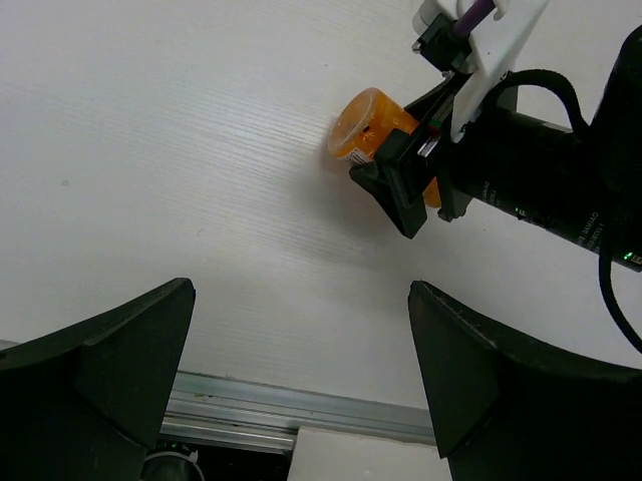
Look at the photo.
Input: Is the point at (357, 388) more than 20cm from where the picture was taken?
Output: yes
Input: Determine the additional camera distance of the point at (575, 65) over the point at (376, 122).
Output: around 15.0cm
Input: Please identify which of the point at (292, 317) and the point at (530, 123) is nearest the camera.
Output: the point at (530, 123)
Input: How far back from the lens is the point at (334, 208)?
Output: around 36.0cm
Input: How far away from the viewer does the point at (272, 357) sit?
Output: around 34.4cm
